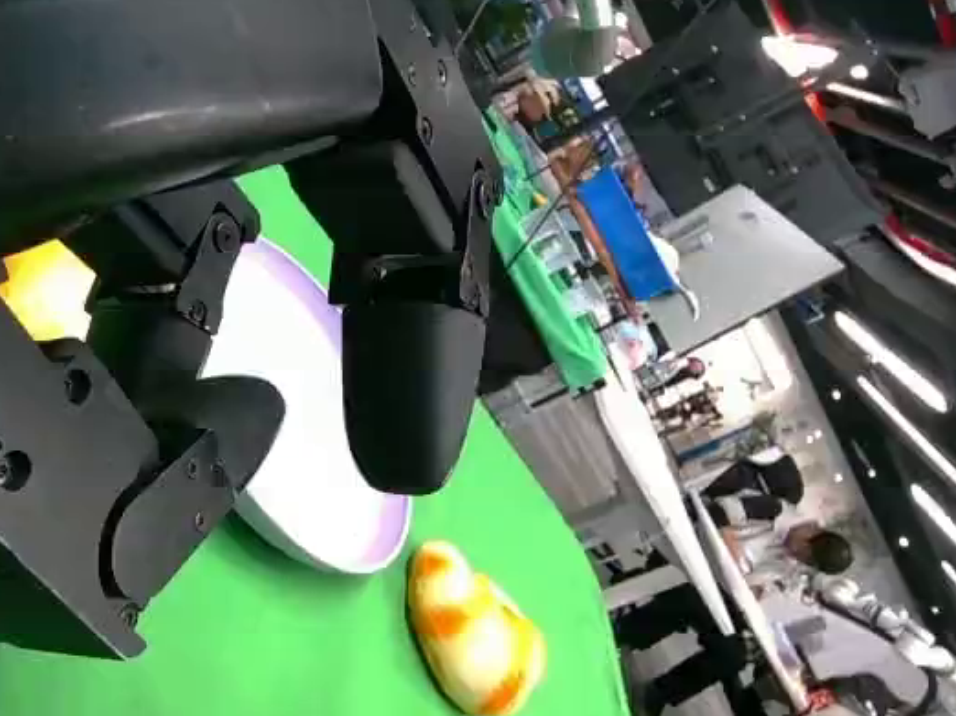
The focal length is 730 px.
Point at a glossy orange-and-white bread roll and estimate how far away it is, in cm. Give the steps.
Pixel: (482, 649)
Opposite edges: (409, 577), (527, 695)
Size in the image = √((527 − 409)² + (695 − 577)²) = 167 px
Real size ≈ 9.4 cm
Depth = focal length × real size ÷ size in the image = 730 × 9.4 ÷ 167 = 41.1 cm
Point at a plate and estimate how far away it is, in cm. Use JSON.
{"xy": [306, 502], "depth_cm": 36.3}
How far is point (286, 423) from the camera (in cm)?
38.5
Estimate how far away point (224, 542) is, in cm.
29.8
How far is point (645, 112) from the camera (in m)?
2.370
